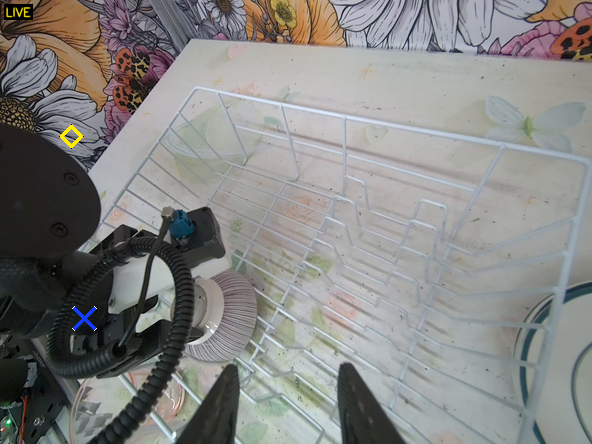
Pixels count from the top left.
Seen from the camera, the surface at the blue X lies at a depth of 16 cm.
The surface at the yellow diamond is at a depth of 59 cm.
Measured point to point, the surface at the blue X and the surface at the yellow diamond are 64 cm apart.
